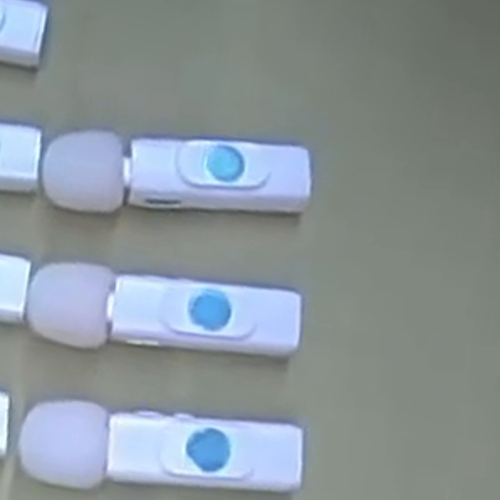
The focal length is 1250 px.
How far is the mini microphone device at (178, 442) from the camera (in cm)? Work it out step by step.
Edges: (17, 442), (303, 450)
Actual size ≈ 6.7 cm
Size in pixels = √((303 − 17)² + (450 − 442)²) = 286 px
Depth = focal length × actual size / size in pixels = 1250 × 6.7 / 286 = 29.3 cm
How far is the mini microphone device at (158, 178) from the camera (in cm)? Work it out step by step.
Edges: (41, 172), (312, 172)
Actual size ≈ 6.8 cm
Size in pixels = 312 − 41 = 271 px
Depth = focal length × actual size / size in pixels = 1250 × 6.8 / 271 = 31.4 cm
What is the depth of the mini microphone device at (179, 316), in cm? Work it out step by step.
Edges: (27, 302), (301, 316)
Actual size ≈ 6.7 cm
Size in pixels = √((301 − 27)² + (316 − 302)²) = 274 px
Depth = focal length × actual size / size in pixels = 1250 × 6.7 / 274 = 30.6 cm
